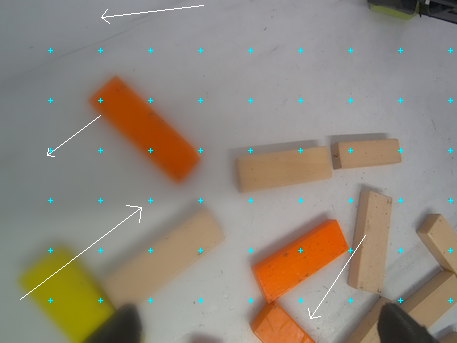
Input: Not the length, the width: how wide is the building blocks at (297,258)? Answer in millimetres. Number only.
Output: 32
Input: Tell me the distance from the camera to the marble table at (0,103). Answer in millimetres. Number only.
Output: 184
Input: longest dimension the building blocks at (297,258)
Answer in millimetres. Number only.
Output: 90
